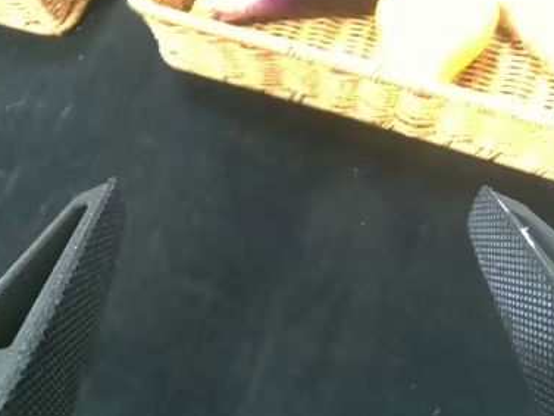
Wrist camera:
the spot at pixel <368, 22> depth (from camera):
14in
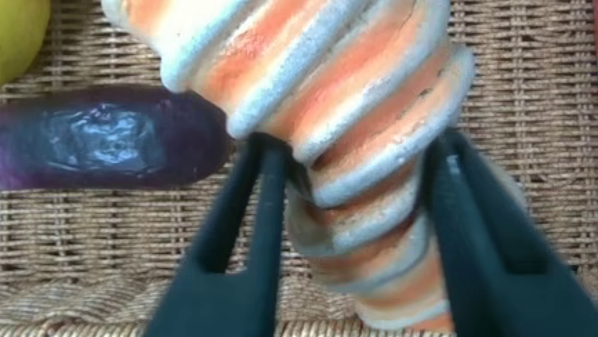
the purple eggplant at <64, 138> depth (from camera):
7in
